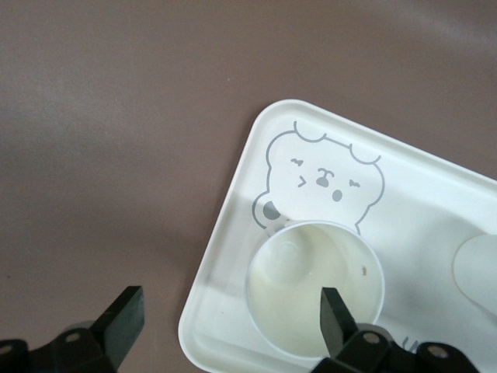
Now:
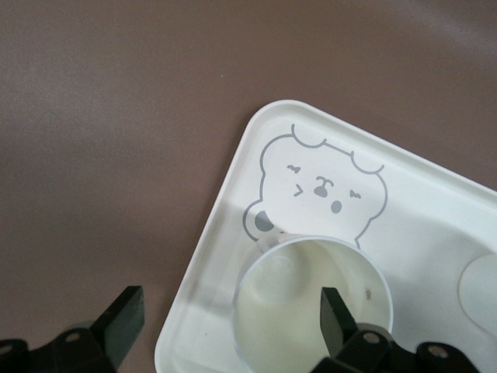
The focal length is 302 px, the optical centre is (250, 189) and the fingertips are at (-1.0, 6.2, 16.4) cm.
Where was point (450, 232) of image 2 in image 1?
[445, 215]
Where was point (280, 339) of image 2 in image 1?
[289, 314]
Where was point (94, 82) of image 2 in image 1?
[114, 90]
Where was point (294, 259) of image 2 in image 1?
[299, 243]
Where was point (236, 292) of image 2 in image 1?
[248, 275]
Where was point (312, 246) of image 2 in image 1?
[315, 231]
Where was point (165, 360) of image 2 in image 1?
[187, 336]
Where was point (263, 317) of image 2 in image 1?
[273, 296]
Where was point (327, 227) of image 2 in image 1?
[329, 214]
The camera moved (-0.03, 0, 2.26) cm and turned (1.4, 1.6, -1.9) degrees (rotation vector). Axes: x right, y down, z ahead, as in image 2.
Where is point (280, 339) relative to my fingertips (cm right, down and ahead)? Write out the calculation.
Match in image 1: (289, 314)
Lens distortion: small
With the camera's turn undone = (289, 314) rotated by (-1.4, -1.6, 1.9) degrees = (277, 323)
Parallax in y = 323 - 339 = -16 px
Pixels from centre = 323 - 189 = 134 px
Depth = (focal length * move down - pixels from centre * move ahead) / parallax = (302 * 0 - 134 * 2.26) / (-16) = (0 - 302.84) / (-16) = -302.84 / (-16) = 18.9 cm
Right of the camera = (x - centre x) * depth / focal length = (280 - 250) * 18.9 / 302 = 1.9 cm
Down from the camera = (y - centre y) * depth / focal length = (339 - 189) * 18.9 / 302 = 9.4 cm
Offset = (right, down, depth) - fingertips = (1.9, 9.4, 18.9) - (-1.0, 6.2, 16.4) = (2.9, 3.2, 2.5) cm
Would the fingertips close on that exact spot? no
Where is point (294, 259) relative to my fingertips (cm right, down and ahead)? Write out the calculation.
Match in image 1: (299, 243)
Lens distortion: small
With the camera's turn undone = (299, 243) rotated by (-1.4, -1.6, 1.9) degrees = (289, 252)
Parallax in y = 252 - 259 = -7 px, too small to triangulate
Depth by eye: about 21.4 cm
Right of the camera = (x - centre x) * depth / focal length = (294 - 250) * 21.4 / 302 = 3.1 cm
Down from the camera = (y - centre y) * depth / focal length = (259 - 189) * 21.4 / 302 = 5.0 cm
Offset = (right, down, depth) - fingertips = (3.1, 5.0, 21.4) - (-1.0, 6.2, 16.4) = (4.1, -1.2, 5.0) cm
Would the fingertips close on that exact spot? no
